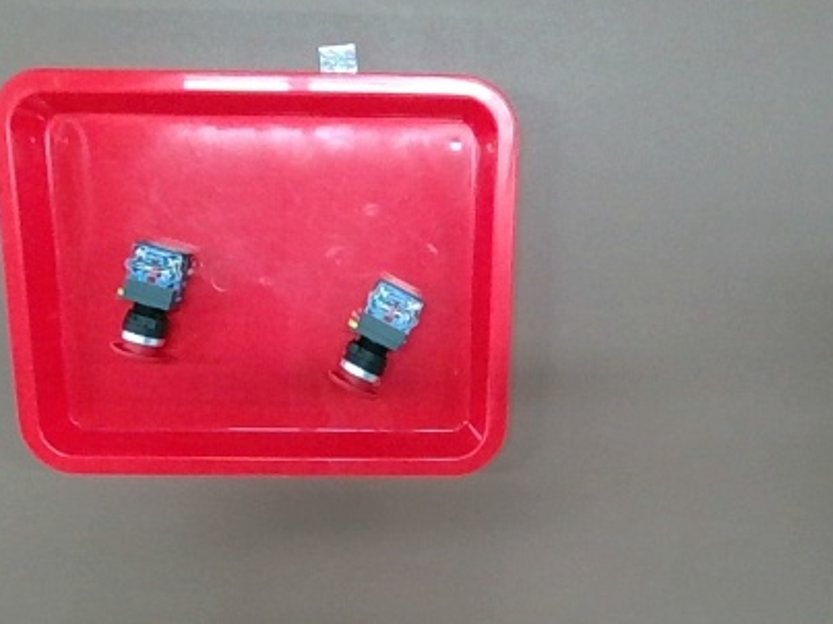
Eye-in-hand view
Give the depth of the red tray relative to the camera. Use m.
0.537
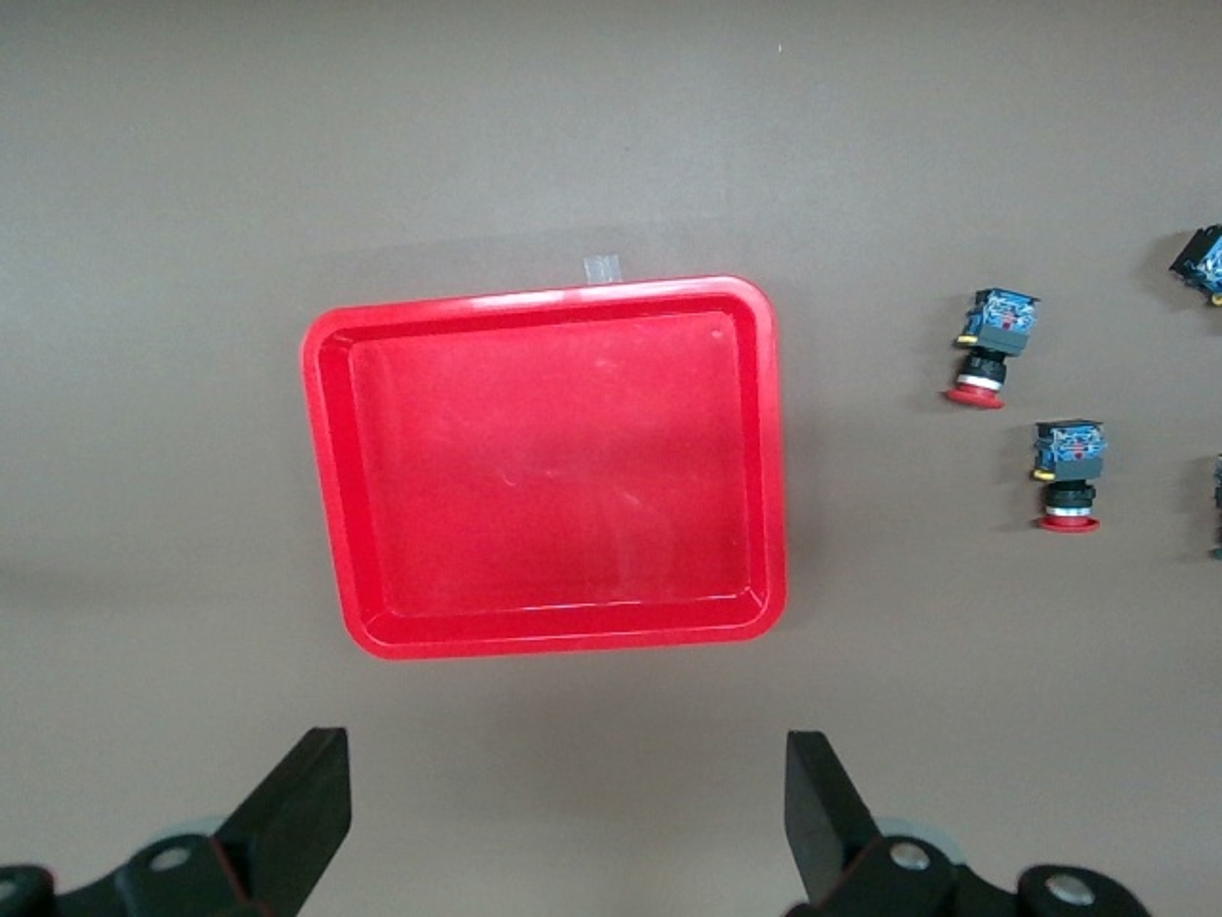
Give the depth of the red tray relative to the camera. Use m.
0.553
